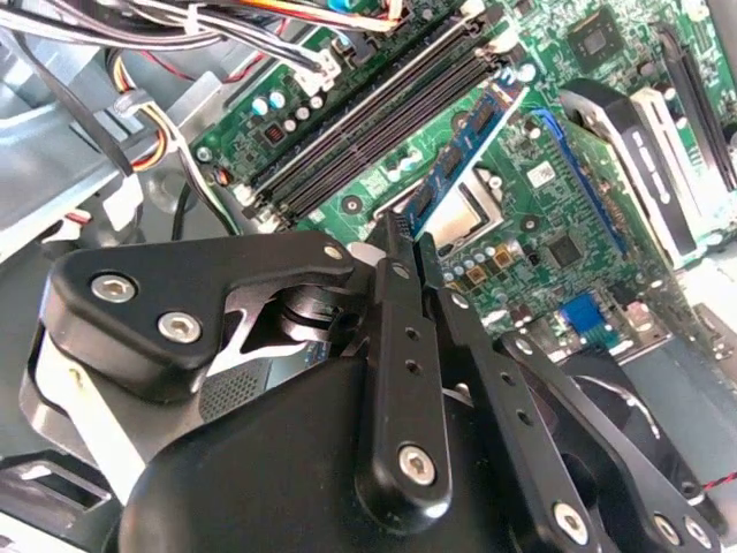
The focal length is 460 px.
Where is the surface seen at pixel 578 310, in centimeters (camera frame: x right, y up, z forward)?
(13.7, -2.4, 29.3)

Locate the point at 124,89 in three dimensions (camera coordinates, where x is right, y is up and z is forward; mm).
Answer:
(-110, 83, 204)

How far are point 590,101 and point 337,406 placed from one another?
165 millimetres

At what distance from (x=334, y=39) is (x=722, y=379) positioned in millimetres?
256

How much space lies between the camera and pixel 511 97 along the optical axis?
142mm

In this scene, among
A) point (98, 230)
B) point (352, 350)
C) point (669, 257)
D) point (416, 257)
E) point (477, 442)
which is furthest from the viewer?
point (98, 230)

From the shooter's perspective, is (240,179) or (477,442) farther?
(240,179)

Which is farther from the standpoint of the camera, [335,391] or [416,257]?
[416,257]

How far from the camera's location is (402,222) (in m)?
0.166

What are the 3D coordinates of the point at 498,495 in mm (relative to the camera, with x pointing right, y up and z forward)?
(22, -37, 75)

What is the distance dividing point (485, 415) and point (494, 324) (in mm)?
234

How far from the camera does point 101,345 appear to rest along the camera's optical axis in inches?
2.74

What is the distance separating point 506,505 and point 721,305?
25.8 centimetres

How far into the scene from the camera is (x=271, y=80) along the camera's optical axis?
22.9 centimetres

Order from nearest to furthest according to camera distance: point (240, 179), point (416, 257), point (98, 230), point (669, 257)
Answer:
point (416, 257), point (669, 257), point (240, 179), point (98, 230)

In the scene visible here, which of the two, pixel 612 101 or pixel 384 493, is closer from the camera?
pixel 384 493

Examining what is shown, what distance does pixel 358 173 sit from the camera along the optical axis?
0.818 ft

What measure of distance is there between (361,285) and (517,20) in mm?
170

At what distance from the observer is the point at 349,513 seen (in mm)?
62

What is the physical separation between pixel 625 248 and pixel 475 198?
0.095 metres

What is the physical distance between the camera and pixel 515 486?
72 millimetres

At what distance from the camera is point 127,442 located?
0.067 meters

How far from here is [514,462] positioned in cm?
7.5
